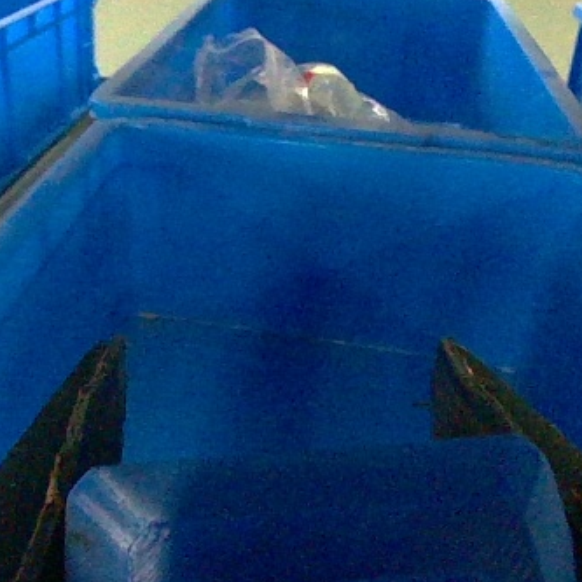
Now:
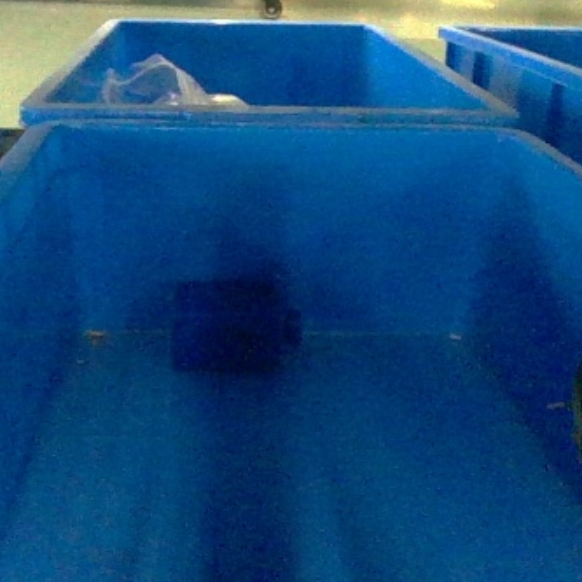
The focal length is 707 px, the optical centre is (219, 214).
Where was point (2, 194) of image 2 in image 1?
[42, 211]
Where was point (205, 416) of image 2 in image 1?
[231, 419]
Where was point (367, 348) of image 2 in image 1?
[408, 370]
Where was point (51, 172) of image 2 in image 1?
[109, 171]
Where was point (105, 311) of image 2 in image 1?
[159, 298]
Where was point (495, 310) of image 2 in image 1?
[544, 355]
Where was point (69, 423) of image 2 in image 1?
hidden
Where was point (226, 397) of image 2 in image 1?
[255, 402]
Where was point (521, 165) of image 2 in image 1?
out of view
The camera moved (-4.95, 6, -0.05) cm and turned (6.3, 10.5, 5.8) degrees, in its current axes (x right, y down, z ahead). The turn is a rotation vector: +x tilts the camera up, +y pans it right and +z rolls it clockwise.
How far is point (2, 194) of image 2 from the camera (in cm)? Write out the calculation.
In image 1: (42, 211)
Lens distortion: small
With the camera's turn undone = (42, 211) rotated by (-6.3, -10.5, -5.8) degrees = (-101, 318)
Shift in y = 318 - 194 = 124 px
Pixels from centre = 318 - 214 = 104 px
Depth = (focal length × move down - pixels from centre × move ahead) / shift = (707 × 6 - 104 × (-0.05)) / 124 = (4242 - (-5.2)) / 124 = 4247.2 / 124 = 34.3 cm
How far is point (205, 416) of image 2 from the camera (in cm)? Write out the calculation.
In image 1: (231, 419)
Lens distortion: small
With the camera's turn undone = (231, 419) rotated by (-6.3, -10.5, -5.8) degrees = (124, 514)
Shift in y = 514 - 416 = 98 px
Pixels from centre = 514 - 214 = 300 px
Depth = (focal length × move down - pixels from centre × move ahead) / shift = (707 × 6 - 300 × (-0.05)) / 98 = (4242 - (-15)) / 98 = 4257 / 98 = 43.4 cm
